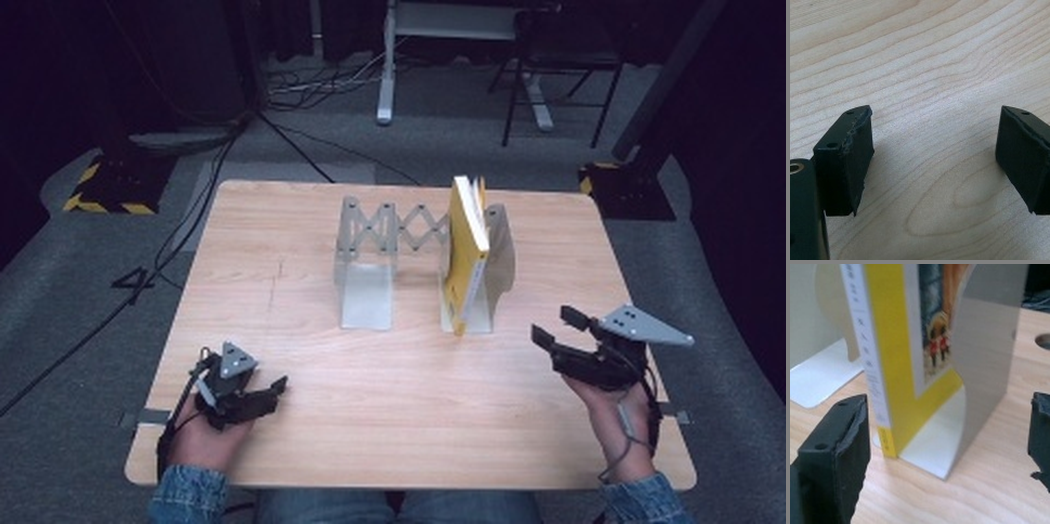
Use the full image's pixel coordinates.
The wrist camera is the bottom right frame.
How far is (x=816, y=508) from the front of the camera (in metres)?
0.07

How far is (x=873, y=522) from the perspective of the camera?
22.8 cm

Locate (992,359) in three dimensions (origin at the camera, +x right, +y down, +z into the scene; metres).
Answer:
(0.062, -0.029, 0.253)

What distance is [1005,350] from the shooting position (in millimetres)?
274

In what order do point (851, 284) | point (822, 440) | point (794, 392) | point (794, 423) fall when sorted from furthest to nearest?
point (794, 392), point (794, 423), point (851, 284), point (822, 440)

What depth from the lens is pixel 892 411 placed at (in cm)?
24.0

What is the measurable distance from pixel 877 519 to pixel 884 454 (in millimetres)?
59

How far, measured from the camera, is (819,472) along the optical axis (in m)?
0.07

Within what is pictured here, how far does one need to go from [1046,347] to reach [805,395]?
31.4 centimetres

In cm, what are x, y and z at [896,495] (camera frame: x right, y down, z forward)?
(-1.9, 8.3, 24.4)

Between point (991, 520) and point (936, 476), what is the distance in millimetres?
56

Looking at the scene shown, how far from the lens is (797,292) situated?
0.36 metres

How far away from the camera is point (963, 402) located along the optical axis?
1.059ft

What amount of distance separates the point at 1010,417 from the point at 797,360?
0.28 metres

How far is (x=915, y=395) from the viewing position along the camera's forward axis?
0.868 ft

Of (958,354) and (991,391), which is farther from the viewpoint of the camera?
(991,391)

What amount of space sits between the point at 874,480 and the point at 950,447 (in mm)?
74

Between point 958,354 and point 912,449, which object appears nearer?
point 958,354

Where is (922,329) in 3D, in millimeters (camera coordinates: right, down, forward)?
(2, -52, 239)

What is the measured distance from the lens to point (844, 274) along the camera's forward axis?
17.2 cm

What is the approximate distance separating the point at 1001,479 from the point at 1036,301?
78.50 inches

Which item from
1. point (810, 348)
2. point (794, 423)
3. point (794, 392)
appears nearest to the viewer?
point (794, 423)

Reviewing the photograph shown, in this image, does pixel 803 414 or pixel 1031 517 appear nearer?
pixel 1031 517
